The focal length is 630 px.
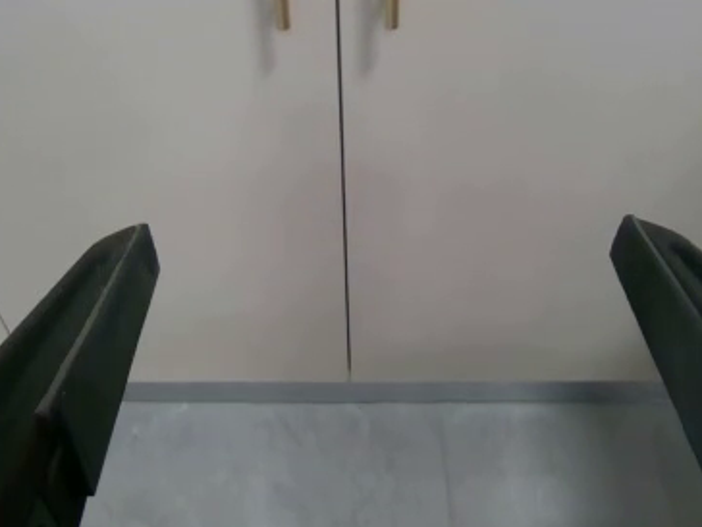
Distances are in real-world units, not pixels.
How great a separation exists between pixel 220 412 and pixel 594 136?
575 millimetres

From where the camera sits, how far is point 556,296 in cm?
64.4

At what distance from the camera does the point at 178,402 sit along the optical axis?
837mm

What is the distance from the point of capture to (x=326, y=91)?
501 mm

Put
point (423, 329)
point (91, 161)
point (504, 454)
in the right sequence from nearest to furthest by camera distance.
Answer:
point (91, 161), point (423, 329), point (504, 454)

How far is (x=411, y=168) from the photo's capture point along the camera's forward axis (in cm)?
54.7

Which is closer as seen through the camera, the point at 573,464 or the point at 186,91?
the point at 186,91

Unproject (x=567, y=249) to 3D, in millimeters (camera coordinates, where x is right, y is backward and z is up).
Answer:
(208, -605, 12)

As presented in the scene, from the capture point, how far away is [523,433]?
0.796 meters

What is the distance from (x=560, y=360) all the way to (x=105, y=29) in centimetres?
56.6

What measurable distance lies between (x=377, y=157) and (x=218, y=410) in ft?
1.495

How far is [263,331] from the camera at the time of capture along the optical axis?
680mm

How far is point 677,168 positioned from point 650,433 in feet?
1.314

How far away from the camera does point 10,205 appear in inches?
22.43

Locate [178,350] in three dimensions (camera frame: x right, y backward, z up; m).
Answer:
(-0.198, -0.697, -0.100)

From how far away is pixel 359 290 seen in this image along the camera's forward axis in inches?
25.22

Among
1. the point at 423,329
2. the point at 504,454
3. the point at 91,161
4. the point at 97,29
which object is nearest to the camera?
the point at 97,29

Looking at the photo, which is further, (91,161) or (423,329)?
(423,329)

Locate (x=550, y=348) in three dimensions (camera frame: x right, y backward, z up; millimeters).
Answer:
(221, -697, -96)

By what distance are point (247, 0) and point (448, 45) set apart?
0.153 m

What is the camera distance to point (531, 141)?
20.79 inches

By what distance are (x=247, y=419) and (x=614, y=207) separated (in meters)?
0.521
